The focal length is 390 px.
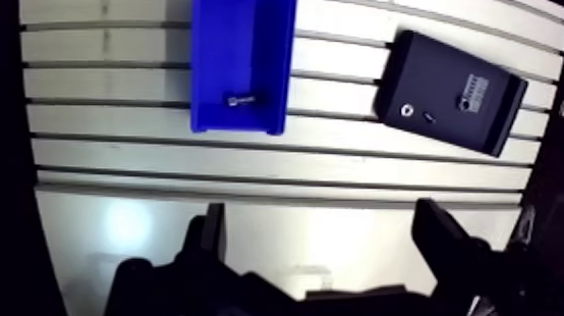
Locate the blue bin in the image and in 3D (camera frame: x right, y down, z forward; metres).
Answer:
[239,32], at (-0.048, -0.147, 0.438)

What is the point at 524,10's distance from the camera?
463 millimetres

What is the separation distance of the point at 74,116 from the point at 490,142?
0.588 meters

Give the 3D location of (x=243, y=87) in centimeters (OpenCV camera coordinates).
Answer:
(-4.6, -8.6, 46.8)

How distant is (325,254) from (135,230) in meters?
0.285

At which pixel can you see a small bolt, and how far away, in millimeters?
(243, 98), 467 millimeters

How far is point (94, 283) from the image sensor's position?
0.562 meters

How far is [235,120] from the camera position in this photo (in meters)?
0.458

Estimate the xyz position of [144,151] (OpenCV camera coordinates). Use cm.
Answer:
(-18.0, -0.9, 49.0)

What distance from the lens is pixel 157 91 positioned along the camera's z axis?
0.459m

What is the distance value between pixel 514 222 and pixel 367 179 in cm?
32.1

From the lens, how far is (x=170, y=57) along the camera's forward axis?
44.4 centimetres

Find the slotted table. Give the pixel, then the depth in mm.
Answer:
(229, 173), 518 mm

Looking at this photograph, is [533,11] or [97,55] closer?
[97,55]

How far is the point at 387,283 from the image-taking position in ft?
2.072

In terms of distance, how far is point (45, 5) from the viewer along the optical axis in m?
0.391

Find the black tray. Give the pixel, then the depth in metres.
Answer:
[448, 92], 0.498 metres

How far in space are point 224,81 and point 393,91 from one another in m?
0.208

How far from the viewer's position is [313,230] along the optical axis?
56.2 cm

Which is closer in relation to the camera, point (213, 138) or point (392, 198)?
point (213, 138)
